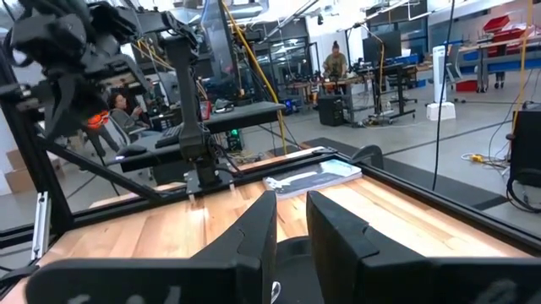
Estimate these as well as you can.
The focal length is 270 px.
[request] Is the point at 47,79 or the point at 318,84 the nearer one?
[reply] the point at 47,79
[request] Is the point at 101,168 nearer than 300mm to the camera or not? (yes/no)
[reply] no
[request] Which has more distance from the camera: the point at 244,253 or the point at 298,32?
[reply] the point at 298,32
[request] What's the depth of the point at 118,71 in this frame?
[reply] 346mm
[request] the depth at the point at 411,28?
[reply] 4979mm
